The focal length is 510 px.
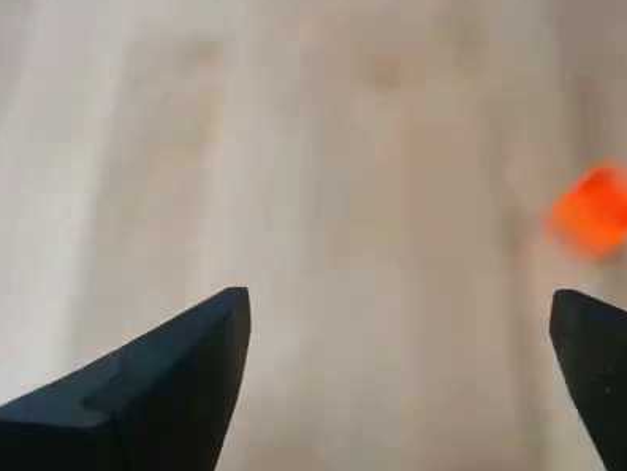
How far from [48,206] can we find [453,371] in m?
0.188

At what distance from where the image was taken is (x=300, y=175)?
9.59 inches

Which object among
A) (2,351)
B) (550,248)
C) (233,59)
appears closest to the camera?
(2,351)

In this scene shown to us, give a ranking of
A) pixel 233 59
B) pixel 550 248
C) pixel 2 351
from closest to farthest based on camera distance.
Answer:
1. pixel 2 351
2. pixel 550 248
3. pixel 233 59

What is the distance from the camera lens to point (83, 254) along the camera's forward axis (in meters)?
0.222

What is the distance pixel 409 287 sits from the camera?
22.7cm

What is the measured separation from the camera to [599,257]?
240mm

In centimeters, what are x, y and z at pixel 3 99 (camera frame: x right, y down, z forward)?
(-14.2, -6.3, 24.6)

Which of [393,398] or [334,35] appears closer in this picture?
[393,398]

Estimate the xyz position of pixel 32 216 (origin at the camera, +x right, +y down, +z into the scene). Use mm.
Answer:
(-119, -8, 227)

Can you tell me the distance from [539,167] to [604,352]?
19.4 cm

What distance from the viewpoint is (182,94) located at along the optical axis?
0.836 feet

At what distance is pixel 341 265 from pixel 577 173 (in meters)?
0.136

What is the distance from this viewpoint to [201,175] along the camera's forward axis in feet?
0.787

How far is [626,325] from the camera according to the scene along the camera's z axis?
8.1cm

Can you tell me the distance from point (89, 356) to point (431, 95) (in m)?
0.201

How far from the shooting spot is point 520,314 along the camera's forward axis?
0.227 m

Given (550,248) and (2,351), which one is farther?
(550,248)

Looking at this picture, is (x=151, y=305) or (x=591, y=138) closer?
(x=151, y=305)

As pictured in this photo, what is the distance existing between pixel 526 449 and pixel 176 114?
216mm

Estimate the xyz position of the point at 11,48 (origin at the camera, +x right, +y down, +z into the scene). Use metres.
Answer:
(-0.145, -0.090, 0.257)

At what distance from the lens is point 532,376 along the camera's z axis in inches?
8.54

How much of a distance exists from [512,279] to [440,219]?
0.043 metres
